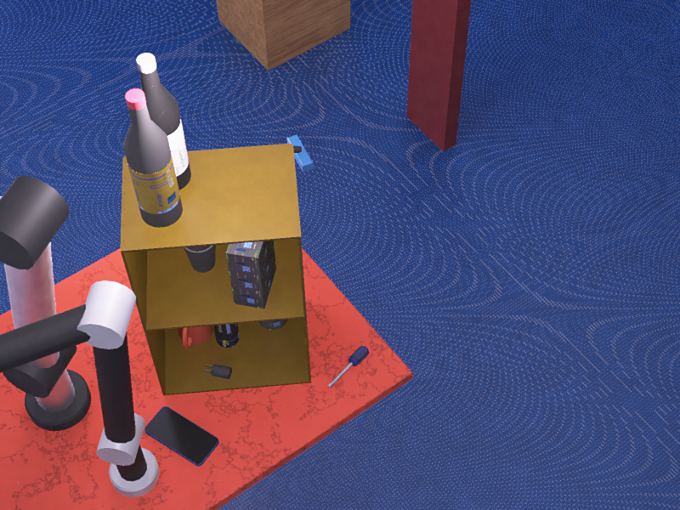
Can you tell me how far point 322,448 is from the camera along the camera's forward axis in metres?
3.308

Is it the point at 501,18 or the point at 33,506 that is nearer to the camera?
the point at 33,506

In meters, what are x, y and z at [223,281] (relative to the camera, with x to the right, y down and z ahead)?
(-0.236, 0.054, 2.266)

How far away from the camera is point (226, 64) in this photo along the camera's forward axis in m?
4.229

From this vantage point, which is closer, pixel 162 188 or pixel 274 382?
pixel 162 188

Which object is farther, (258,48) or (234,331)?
(258,48)

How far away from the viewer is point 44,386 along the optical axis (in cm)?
221.1

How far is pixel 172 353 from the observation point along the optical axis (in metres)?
2.478

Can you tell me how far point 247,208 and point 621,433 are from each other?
1741mm

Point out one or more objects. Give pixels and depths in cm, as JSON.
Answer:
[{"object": "plug", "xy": [220, 371], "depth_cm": 242.5}, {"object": "box", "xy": [252, 272], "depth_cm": 212.7}]

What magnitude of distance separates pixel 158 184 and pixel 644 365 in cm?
203.1

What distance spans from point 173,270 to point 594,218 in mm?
1928

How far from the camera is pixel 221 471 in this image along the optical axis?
7.609 ft

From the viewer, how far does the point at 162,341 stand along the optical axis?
2451 mm

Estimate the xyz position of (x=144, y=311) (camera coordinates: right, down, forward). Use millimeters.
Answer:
(-383, 111, 2204)

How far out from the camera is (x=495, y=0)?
4412 mm

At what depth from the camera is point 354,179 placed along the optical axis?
153.40 inches

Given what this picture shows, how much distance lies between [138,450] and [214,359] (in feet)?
1.085
